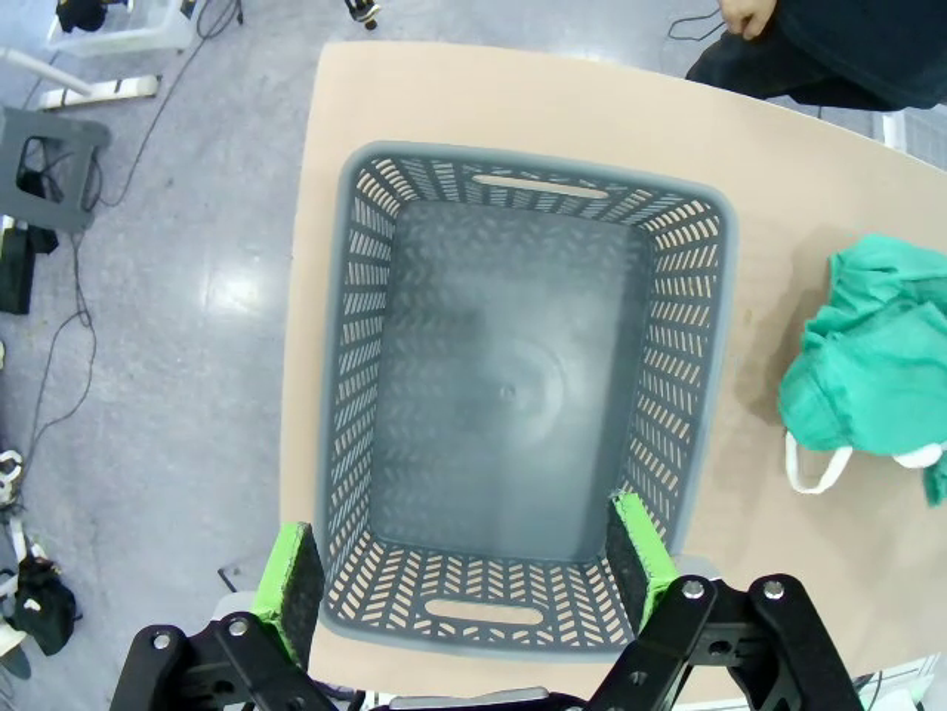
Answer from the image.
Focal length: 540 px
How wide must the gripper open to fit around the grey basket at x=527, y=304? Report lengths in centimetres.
That'd be about 22 centimetres.
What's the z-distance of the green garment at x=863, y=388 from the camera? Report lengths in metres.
About 0.31 metres.
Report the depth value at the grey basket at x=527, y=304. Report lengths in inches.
It's about 16 inches away.
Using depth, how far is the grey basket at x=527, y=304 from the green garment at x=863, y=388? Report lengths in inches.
Somewhere around 10 inches.
